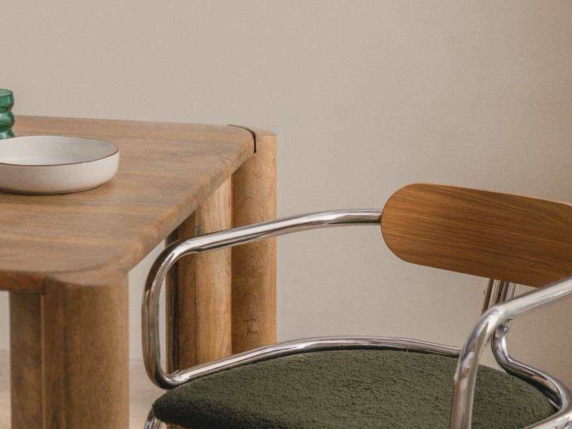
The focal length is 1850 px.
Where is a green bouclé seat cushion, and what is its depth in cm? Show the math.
Location: (353, 413)
Opposite edges: (157, 404), (547, 415)
Size in pixels = sqrt((547 - 157)^2 + (415 - 404)^2) = 390 px
Actual size: about 48.9 cm
Depth = focal length * actual size / size in pixels = 1850 * 48.9 / 390 = 232.0 cm
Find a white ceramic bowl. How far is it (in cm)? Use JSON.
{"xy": [45, 163], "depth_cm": 246.3}
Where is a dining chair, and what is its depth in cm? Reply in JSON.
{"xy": [397, 424], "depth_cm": 225.1}
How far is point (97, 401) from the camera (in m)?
2.009
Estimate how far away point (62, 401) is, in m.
2.001
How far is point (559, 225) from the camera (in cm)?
234.0
